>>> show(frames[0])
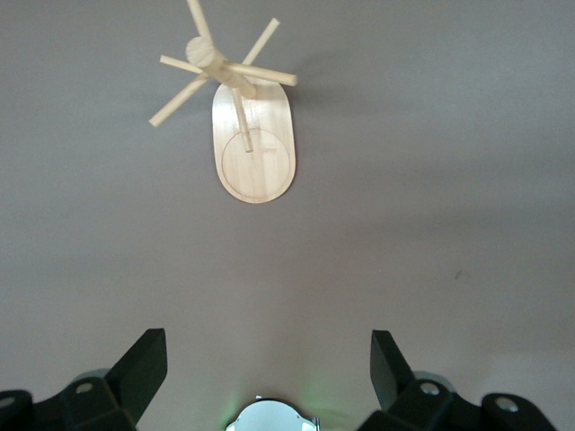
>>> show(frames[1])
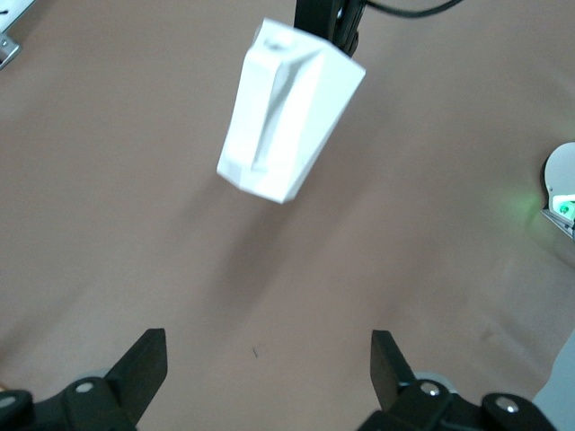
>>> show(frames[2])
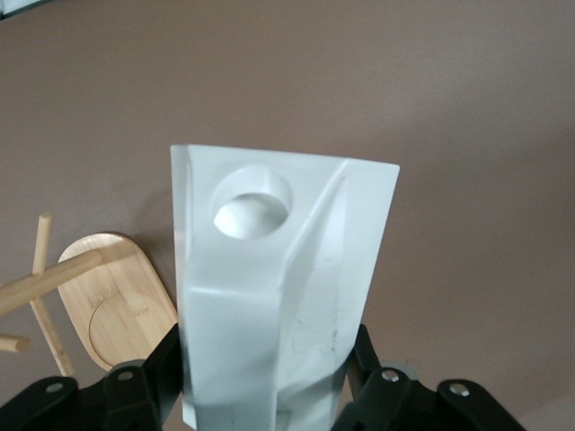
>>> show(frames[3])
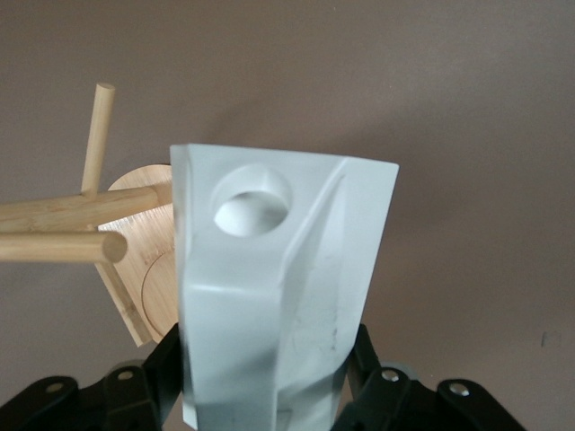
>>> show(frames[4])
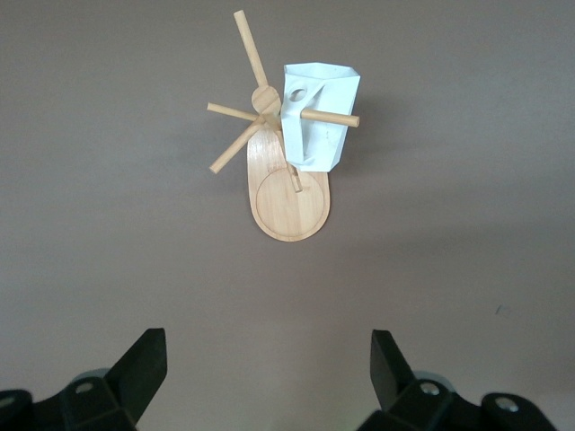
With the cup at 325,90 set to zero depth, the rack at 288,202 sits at 26.5 cm.
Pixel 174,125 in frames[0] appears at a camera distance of 59.9 cm.
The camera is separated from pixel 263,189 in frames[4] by 60.3 cm.
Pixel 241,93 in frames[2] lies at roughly 48.9 cm from the camera.
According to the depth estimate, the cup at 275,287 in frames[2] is 9.0 cm from the camera.
